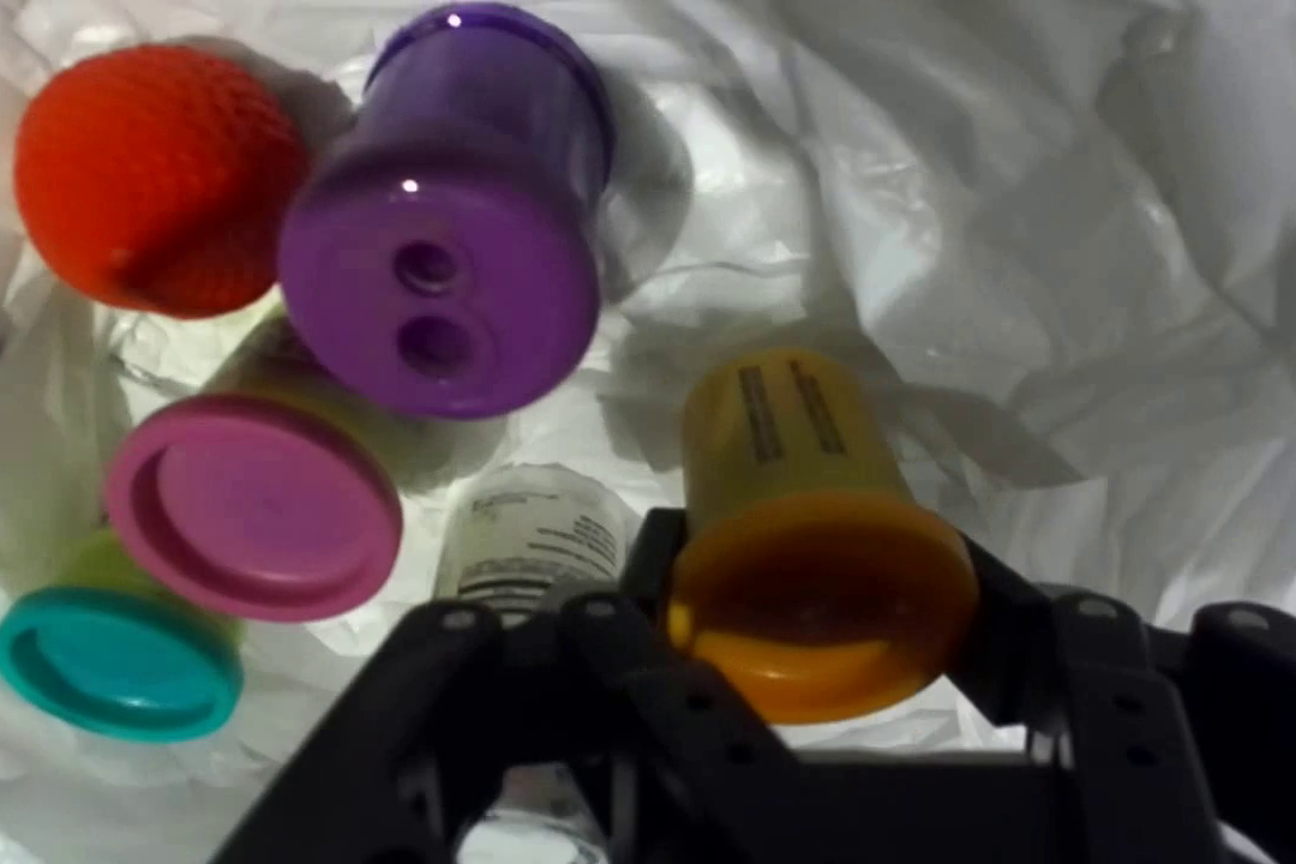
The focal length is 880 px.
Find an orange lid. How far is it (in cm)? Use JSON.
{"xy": [823, 609], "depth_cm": 14.2}
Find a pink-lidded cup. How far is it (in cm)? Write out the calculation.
Location: (262, 504)
Opposite edges: (172, 405), (378, 590)
Size in pixels = √((378 − 172)² + (590 − 405)²) = 277 px
Physical size ≈ 5.0 cm
Distance = focal length × physical size ÷ size in pixels = 880 × 5.0 ÷ 277 = 15.9 cm
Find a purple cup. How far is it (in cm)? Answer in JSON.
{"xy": [447, 265], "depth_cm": 11.9}
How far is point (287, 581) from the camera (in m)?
0.171
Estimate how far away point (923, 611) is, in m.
0.140
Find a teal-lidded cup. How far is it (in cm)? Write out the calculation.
Location: (117, 660)
Opposite edges: (35, 590), (221, 726)
Size in pixels = √((221 − 35)² + (726 − 590)²) = 230 px
Physical size ≈ 4.9 cm
Distance = focal length × physical size ÷ size in pixels = 880 × 4.9 ÷ 230 = 18.7 cm
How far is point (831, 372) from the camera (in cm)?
17.1
